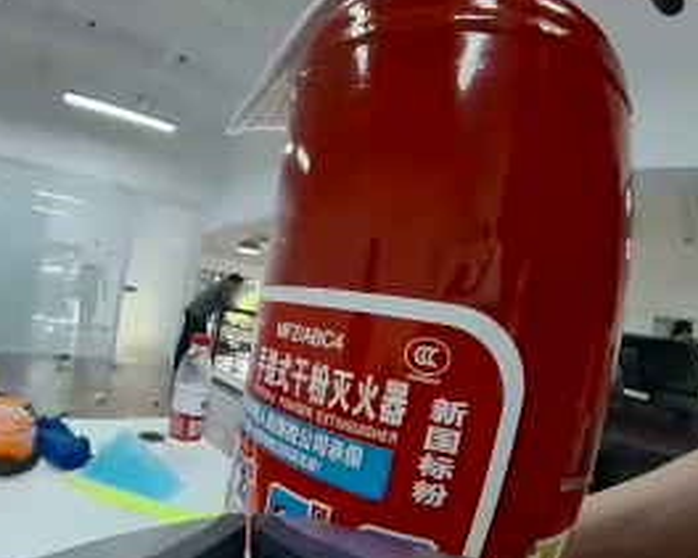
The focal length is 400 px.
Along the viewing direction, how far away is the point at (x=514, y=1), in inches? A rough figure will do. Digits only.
4

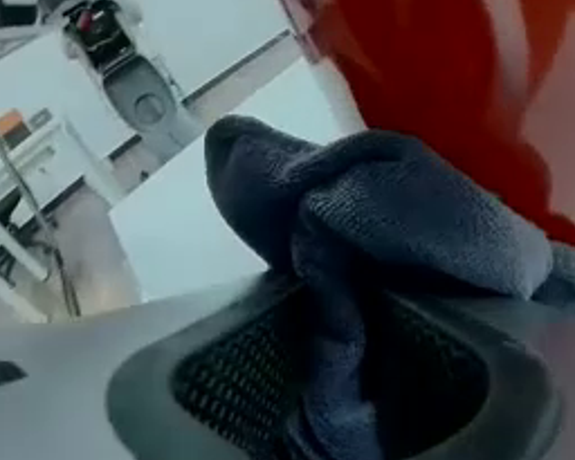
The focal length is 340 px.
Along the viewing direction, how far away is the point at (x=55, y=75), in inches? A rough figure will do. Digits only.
100

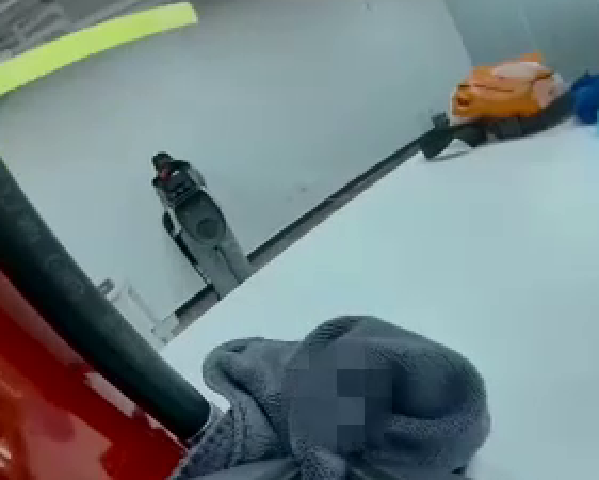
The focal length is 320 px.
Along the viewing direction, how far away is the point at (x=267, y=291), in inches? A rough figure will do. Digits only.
15

